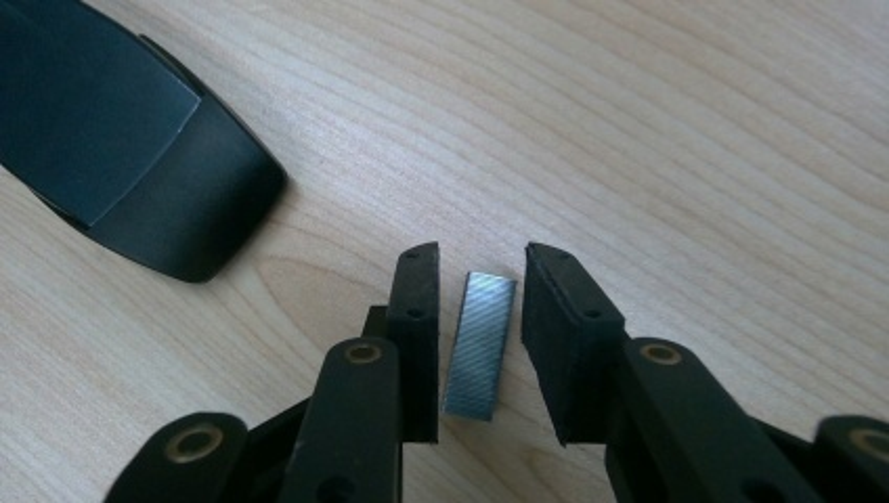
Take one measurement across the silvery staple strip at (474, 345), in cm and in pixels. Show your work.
Real span ~ 1.2 cm
Endpoints: (454, 342), (504, 350)
Apparent span = sqrt((504 - 454)**2 + (350 - 342)**2) = 51 px
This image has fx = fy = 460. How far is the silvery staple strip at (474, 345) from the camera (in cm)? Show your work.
Depth = focal length * real span / apparent span = 460 * 1.2 / 51 = 10.8 cm
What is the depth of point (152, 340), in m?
0.123
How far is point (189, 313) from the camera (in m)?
0.124
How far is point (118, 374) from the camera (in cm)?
12.2
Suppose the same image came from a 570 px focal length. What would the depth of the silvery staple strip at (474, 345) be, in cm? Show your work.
Depth = focal length * real span / apparent span = 570 * 1.2 / 51 = 13.4 cm
